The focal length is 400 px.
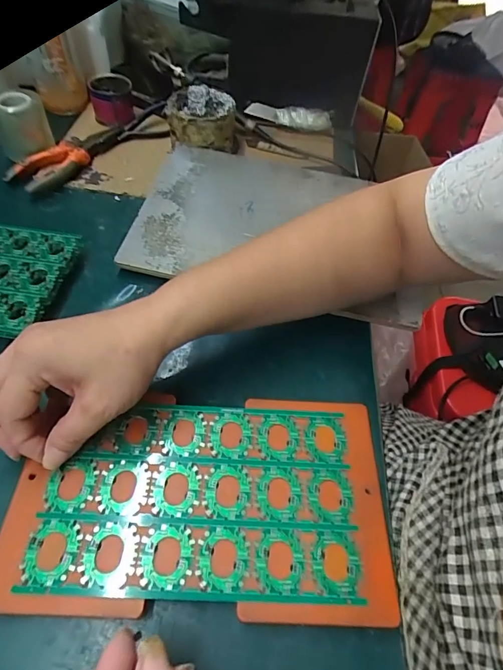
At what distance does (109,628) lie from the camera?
23.3 cm

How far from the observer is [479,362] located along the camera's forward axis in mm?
697

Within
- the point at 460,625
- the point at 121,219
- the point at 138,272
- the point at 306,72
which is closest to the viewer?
the point at 460,625

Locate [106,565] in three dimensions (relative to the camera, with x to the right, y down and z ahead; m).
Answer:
(-0.085, 0.136, 0.237)

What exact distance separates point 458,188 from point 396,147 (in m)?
1.146

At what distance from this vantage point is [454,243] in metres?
0.272

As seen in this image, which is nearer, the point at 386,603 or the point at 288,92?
the point at 386,603

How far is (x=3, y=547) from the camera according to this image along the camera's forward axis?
24.2 cm

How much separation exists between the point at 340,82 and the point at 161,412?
2.243 feet

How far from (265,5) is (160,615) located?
65.9 centimetres

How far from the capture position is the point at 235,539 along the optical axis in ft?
0.816

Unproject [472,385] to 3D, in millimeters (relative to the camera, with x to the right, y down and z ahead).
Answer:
(362, 83, 657)

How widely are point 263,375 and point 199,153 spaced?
12.04 inches

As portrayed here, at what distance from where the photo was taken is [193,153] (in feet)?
1.608

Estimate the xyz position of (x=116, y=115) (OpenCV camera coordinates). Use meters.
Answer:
(-0.188, -0.306, 0.560)

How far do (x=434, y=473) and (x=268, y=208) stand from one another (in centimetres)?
31.5

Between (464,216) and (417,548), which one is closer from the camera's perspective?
(464,216)

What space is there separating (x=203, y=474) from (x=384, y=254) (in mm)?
214

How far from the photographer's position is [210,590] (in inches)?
9.11

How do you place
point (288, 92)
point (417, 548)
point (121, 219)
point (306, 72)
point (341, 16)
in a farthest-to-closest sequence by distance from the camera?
1. point (288, 92)
2. point (306, 72)
3. point (341, 16)
4. point (121, 219)
5. point (417, 548)

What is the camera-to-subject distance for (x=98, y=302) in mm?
380

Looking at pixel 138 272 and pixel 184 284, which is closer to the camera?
pixel 184 284

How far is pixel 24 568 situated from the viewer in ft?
0.767
